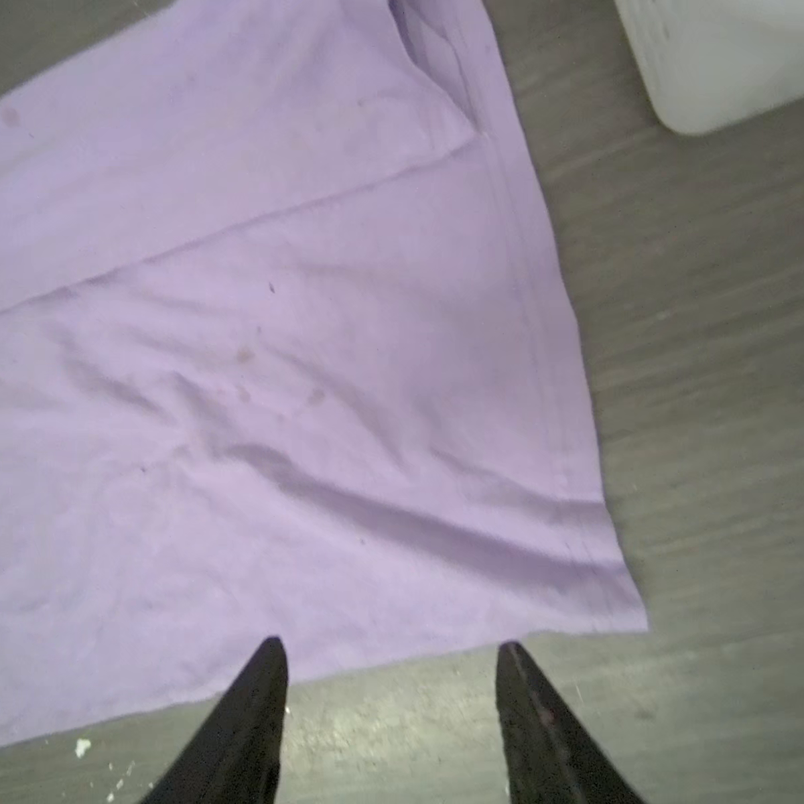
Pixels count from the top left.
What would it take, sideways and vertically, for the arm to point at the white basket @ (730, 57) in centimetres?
About 9.9 centimetres right and 11.3 centimetres up.
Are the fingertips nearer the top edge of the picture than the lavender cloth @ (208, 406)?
No.
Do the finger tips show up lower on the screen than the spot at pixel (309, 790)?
No.
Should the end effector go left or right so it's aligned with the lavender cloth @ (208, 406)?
Left.
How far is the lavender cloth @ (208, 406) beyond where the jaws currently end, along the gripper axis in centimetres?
Still 14.7 centimetres.
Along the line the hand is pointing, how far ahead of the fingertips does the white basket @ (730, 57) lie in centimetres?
9.4 centimetres from the fingertips.
